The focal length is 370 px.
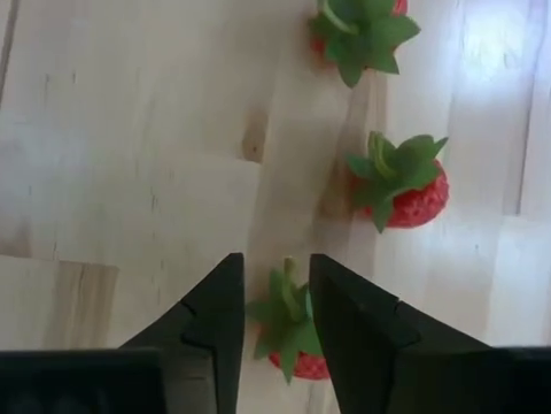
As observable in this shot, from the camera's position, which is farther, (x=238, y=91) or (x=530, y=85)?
(x=530, y=85)

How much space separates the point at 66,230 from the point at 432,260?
15.1 centimetres

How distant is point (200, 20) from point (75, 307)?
0.107 metres

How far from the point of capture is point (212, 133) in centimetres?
13.5

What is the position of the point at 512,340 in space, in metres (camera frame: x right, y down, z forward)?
(0.122, 0.069, 0.200)

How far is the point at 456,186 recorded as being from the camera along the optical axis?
0.180 meters

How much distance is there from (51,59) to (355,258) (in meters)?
0.132

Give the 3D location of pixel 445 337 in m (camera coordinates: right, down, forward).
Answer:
(0.029, 0.022, 0.065)

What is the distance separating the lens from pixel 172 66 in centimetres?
12.8

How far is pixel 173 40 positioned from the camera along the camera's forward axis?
0.416 ft

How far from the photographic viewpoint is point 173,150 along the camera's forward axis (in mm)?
130

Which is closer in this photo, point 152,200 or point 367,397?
point 367,397

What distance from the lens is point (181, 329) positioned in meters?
0.062

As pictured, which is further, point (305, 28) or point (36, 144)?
point (305, 28)

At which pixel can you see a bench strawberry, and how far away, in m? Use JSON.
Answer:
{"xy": [289, 338], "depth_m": 0.121}

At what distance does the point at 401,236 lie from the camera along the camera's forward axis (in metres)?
0.167

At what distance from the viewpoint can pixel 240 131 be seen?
13.9 centimetres

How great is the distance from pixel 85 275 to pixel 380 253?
0.379 feet
